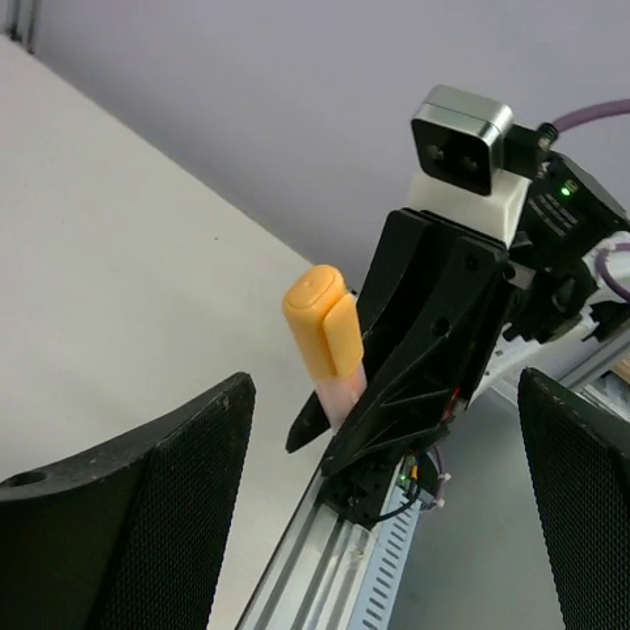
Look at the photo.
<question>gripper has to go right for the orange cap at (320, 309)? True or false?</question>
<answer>false</answer>
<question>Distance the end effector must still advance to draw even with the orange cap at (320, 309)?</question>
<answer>23 mm</answer>
